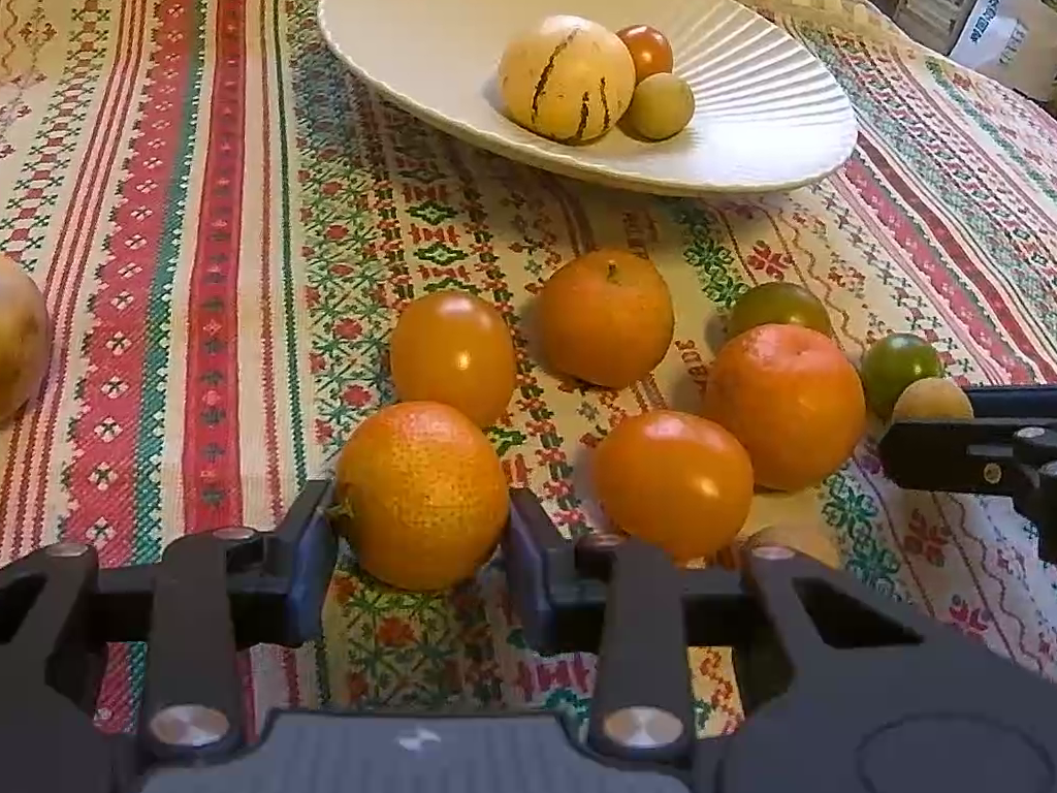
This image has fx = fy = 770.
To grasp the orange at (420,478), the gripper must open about thirty-one millimetres.
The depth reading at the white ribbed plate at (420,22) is three hundred four millimetres.
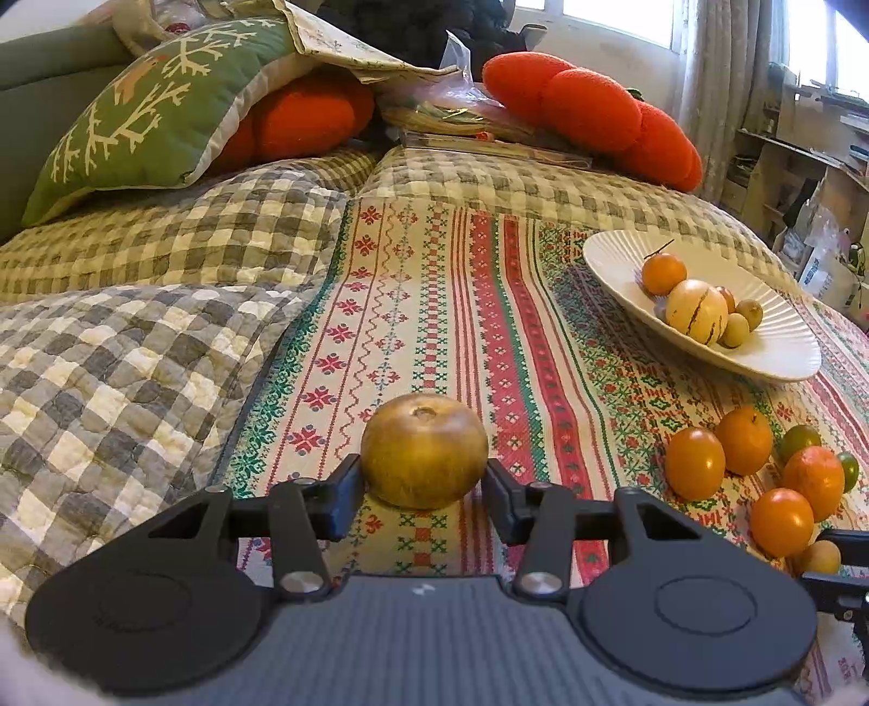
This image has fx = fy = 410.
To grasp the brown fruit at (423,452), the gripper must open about forty-seven millimetres.
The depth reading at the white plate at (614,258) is two hundred ninety-three millimetres.
